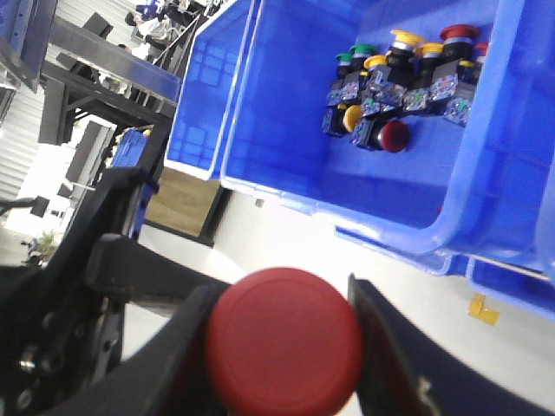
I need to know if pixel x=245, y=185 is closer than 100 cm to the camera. yes
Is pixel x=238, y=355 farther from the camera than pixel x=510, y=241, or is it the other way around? pixel x=510, y=241
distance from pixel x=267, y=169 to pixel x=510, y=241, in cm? approximately 41 cm
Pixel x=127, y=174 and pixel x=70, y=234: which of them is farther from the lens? pixel x=127, y=174
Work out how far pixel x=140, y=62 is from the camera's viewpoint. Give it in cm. approximately 100 cm
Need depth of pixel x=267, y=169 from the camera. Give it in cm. approximately 63 cm
